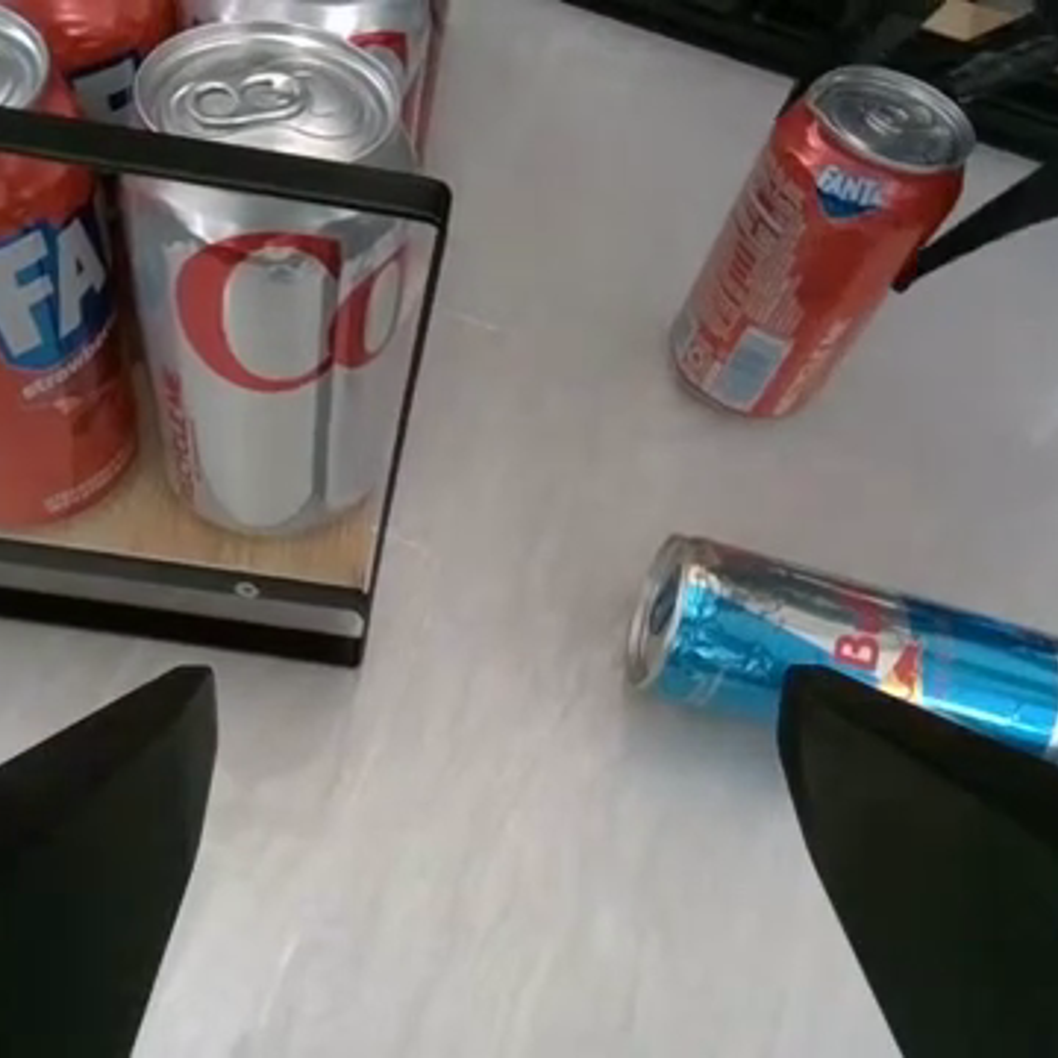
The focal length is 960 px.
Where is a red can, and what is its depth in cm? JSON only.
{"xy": [853, 186], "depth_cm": 29.1}
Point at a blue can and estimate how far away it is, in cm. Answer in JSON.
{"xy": [742, 615], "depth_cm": 27.7}
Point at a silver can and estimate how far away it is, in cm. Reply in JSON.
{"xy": [265, 274], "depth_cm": 19.1}
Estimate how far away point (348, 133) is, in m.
0.189
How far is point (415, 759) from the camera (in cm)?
29.4
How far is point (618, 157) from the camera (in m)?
0.481
